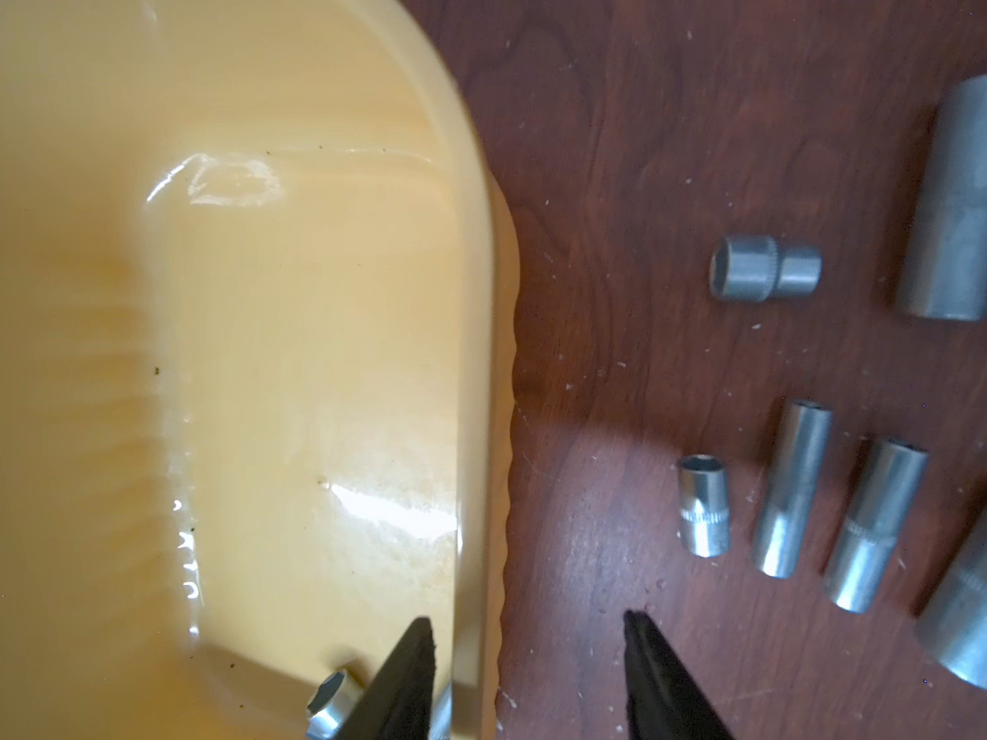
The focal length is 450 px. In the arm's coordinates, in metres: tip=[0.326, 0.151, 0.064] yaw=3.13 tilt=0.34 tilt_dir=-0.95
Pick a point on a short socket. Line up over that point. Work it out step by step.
Short socket: pixel (757, 269)
Spot straight below the gripper: (574, 524)
Gap right in the image ≈ 0.045 m
Gap up in the image ≈ 0.075 m
Image right, in the arm's axes = (cos(yaw), sin(yaw)) = (cos(3.13), sin(3.13)) = (-1.000, 0.012)
Image up, in the arm's axes = (-sin(yaw), cos(yaw)) = (-0.012, -1.000)
Move = gap right × image right + gap up × image up = 0.045 × (-1.000, 0.012) + 0.075 × (-0.012, -1.000) = (-0.046, -0.074) m
Goal = tip + move = (0.326, 0.151) + (-0.046, -0.074) = (0.280, 0.077) m
Length of the move = √((-0.046)² + (-0.074)²) = 0.087 m
Already lined up (within 0.02 m)? 0.087 ≥ 0.02, so no
